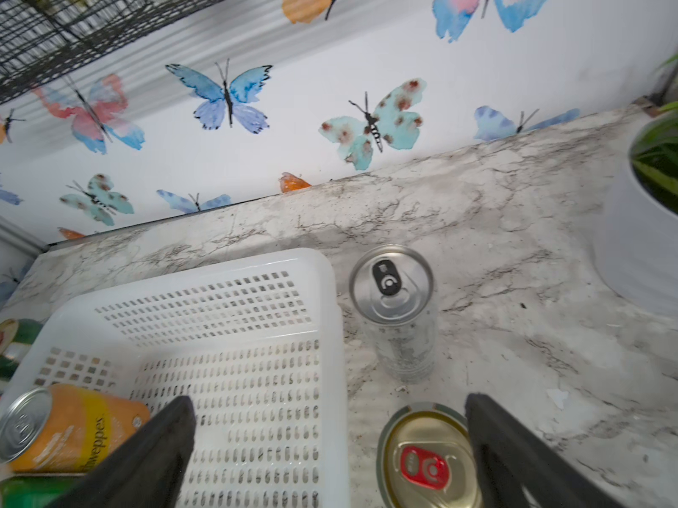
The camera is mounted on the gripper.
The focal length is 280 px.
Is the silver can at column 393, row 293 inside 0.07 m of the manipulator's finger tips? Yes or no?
no
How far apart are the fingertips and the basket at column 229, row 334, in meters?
0.281
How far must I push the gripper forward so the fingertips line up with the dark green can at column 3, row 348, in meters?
0.167
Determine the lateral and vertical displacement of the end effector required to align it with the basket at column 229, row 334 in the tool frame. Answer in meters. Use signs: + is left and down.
(0.117, 0.151)
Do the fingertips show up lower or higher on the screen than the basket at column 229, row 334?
lower
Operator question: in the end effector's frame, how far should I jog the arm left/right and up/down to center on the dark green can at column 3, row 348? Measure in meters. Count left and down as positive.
(0.349, 0.136)
